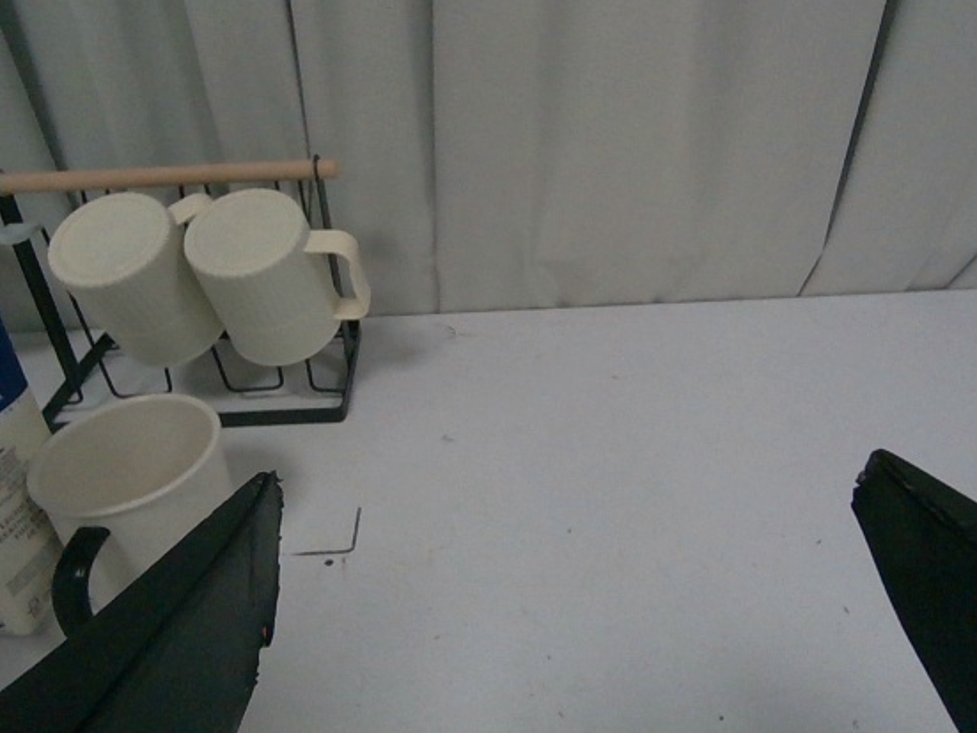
The gap from the gripper tips to the cup at [256, 254] is around thirty-six centimetres.
